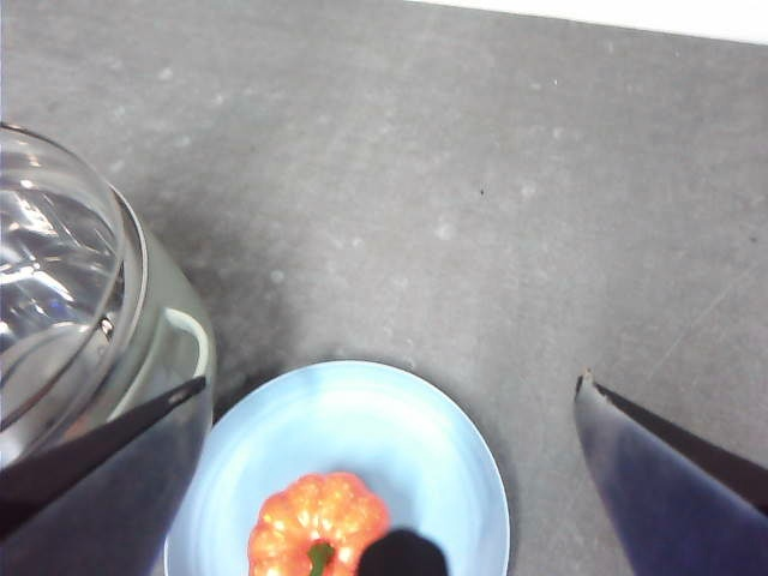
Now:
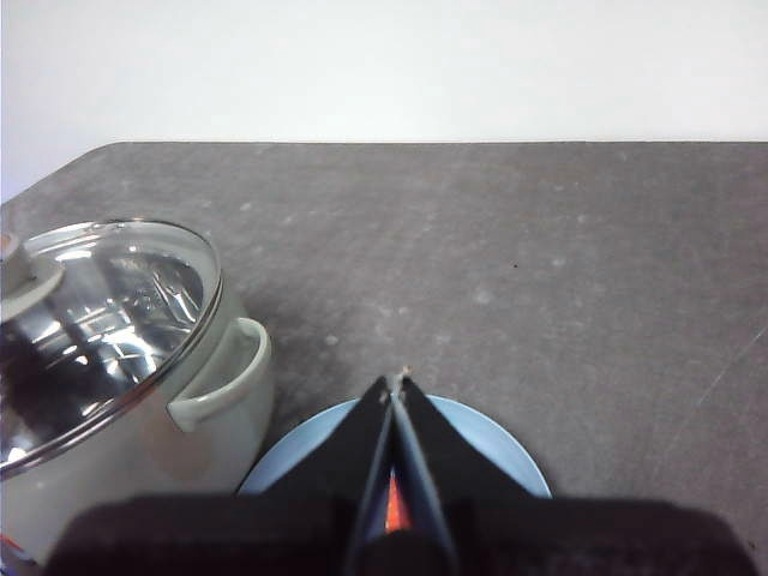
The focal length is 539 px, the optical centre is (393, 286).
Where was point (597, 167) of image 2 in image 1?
[580, 60]
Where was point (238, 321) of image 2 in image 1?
[170, 313]
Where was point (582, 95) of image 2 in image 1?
out of view
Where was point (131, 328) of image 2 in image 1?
[35, 265]
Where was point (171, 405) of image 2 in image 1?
hidden
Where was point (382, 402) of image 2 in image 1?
on the gripper
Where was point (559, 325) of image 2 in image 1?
[523, 274]
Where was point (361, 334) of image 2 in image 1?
[311, 270]
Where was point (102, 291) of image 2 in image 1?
out of view
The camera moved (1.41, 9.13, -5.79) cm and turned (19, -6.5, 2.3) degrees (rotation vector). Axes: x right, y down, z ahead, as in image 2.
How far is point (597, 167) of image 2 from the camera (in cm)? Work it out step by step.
Same point in image 1: (580, 60)
Lens distortion: small
Corrected for the turn = (580, 60) rotated by (-19, 6.5, -2.3) degrees = (628, 237)
Parallax in y = 237 - 167 = 70 px
Pixels from centre = 237 - 286 = -49 px
Depth = (focal length · move down - pixels from centre · move ahead) / parallax = (539 · 9.13 - (-49) · (-5.79)) / 70 = (4921.07 - 283.71) / 70 = 4637.36 / 70 = 66.2 cm
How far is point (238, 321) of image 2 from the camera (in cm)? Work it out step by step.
Same point in image 1: (170, 313)
Lens distortion: small
Corrected for the turn = (170, 313) rotated by (-19, 6.5, -2.3) degrees = (230, 506)
Parallax in y = 506 - 321 = 185 px
Pixels from centre = 506 - 286 = 220 px
Depth = (focal length · move down - pixels from centre · move ahead) / parallax = (539 · 9.13 - 220 · (-5.79)) / 185 = (4921.07 - (-1273.8)) / 185 = 6194.87 / 185 = 33.5 cm
